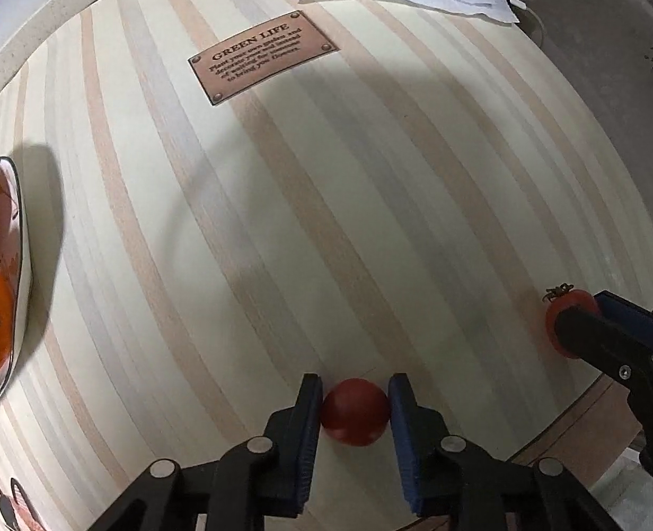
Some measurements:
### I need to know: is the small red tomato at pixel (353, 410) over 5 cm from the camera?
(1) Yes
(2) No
1

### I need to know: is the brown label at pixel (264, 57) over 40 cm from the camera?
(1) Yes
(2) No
2

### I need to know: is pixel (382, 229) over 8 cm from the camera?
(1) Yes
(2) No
1

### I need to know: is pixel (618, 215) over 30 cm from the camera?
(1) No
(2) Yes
1

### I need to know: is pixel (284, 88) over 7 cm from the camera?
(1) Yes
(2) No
1

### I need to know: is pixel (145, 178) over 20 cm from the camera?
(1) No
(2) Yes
1

